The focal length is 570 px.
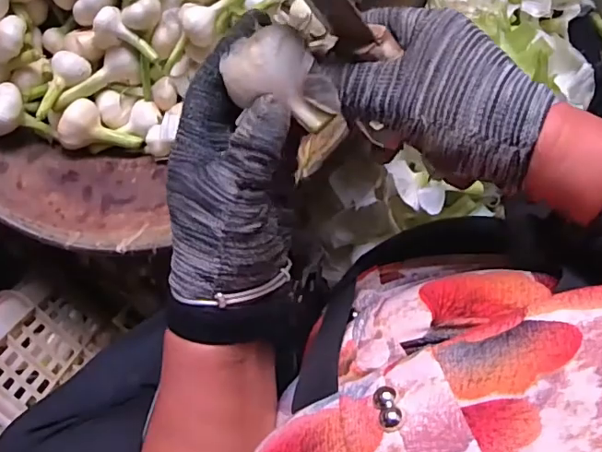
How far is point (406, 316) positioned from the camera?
30.2 cm

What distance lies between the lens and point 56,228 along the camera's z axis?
0.54m

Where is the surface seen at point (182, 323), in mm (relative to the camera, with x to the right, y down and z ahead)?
(-66, 55, 309)

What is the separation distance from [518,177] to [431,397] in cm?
11.3

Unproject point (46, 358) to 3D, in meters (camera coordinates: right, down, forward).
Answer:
(-0.320, 0.172, 0.645)

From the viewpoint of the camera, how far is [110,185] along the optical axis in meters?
0.61

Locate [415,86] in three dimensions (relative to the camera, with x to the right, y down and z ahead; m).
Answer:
(0.052, -0.064, 0.250)

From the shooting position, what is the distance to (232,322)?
307 mm

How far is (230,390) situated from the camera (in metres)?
0.32

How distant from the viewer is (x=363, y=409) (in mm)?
233

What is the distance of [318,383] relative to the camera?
31.6cm

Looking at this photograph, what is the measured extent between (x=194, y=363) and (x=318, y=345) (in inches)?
2.91

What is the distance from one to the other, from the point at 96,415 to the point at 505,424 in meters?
0.30

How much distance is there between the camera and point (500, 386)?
205mm

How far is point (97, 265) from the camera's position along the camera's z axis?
0.77m
